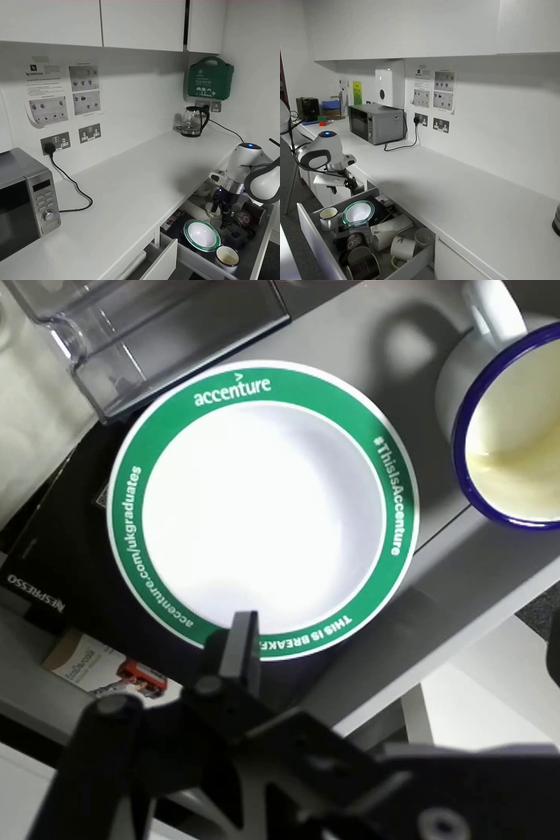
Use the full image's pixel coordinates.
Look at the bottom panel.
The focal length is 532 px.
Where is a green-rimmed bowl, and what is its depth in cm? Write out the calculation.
Position in the image: (262, 513)
Edge pixels: (111, 475), (416, 540)
Size in the image = sqrt((416 - 111)**2 + (540 - 475)**2) = 312 px
Physical size ~ 16.4 cm
Distance = focal length * physical size / size in the image = 532 * 16.4 / 312 = 28.0 cm
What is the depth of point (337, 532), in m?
0.303
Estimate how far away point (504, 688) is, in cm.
47.6
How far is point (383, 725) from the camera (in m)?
0.408
